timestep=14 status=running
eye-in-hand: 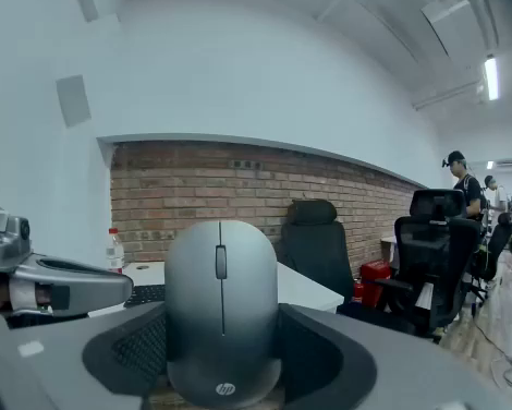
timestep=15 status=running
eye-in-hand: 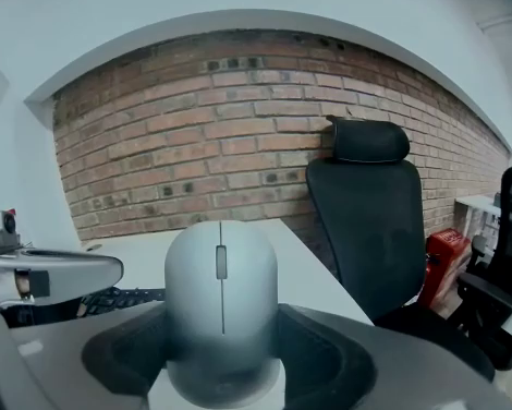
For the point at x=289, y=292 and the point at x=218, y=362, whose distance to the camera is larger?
The point at x=289, y=292

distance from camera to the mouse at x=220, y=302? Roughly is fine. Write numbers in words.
Seven centimetres

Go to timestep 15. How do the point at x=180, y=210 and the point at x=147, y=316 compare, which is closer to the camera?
The point at x=147, y=316

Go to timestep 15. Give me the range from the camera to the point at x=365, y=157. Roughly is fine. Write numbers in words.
Forty-nine centimetres

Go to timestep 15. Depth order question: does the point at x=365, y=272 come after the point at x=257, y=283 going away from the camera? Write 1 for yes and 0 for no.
1

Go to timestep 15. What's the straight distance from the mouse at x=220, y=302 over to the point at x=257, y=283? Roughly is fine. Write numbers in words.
Two centimetres

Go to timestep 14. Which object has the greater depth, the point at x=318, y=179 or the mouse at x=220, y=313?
The point at x=318, y=179

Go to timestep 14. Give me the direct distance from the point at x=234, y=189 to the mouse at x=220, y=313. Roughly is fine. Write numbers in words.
Ninety-two centimetres

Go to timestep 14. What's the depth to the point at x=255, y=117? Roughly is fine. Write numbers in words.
Eighty-eight centimetres

